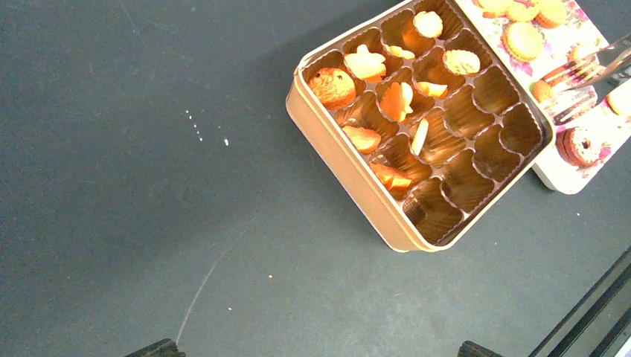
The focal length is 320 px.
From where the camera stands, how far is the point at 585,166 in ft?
1.146

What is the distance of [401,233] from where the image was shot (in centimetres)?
25.0

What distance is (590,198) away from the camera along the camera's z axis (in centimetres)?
35.8

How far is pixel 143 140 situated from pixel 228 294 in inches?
5.46

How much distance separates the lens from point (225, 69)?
0.937 ft

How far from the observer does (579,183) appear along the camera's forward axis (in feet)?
1.115

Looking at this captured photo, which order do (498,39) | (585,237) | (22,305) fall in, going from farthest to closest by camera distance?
(498,39)
(585,237)
(22,305)

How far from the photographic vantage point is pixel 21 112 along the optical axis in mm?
239

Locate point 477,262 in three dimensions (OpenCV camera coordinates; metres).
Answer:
(0.151, 0.078, 0.305)

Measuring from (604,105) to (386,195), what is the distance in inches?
13.80

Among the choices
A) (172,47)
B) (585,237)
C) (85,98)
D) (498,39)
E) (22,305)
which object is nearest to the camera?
(22,305)

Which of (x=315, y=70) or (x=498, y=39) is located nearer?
(x=315, y=70)

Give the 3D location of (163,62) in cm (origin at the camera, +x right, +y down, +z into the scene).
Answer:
(-13.2, -10.1, 27.4)

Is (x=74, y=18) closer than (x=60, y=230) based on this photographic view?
No

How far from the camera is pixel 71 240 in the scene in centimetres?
22.9

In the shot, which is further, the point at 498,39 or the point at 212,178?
the point at 498,39

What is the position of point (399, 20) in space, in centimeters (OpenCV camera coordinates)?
(7.2, -14.2, 28.4)

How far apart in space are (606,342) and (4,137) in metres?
0.555

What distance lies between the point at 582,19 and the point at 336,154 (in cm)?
39.8

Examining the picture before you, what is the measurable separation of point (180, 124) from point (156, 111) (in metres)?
0.021

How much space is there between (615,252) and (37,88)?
0.570 m

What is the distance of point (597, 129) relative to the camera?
1.239ft

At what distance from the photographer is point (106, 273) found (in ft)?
0.755
